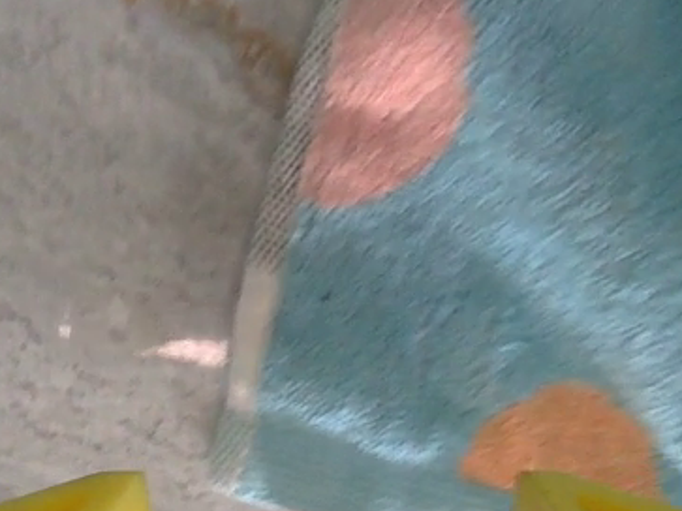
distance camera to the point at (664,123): 0.122 m.
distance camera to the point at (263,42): 0.113 m.
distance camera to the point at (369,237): 0.126 m.
